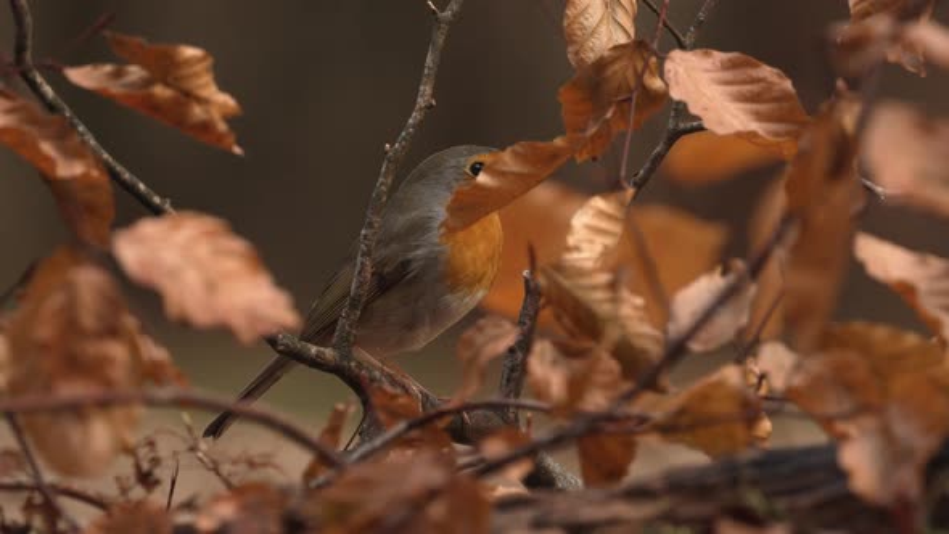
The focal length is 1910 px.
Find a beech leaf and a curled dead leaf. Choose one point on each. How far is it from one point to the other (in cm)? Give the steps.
Beech leaf: at (205, 274), depth ≈ 59.0 cm
Curled dead leaf: at (76, 362), depth ≈ 57.8 cm
Difference in the image plane ≈ 4.6 cm
Depth difference = 59.0 - 57.8 = 1.2 cm
Total distance = √(difference in the image plane² + depth difference²) = √(4.6² + 1.2²) = 4.8 cm
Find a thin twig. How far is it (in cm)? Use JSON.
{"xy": [649, 375], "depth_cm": 59.3}
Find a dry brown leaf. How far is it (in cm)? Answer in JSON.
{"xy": [819, 222], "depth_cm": 54.4}
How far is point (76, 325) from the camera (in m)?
0.58
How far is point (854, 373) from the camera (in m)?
0.60
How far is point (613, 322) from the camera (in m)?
0.66
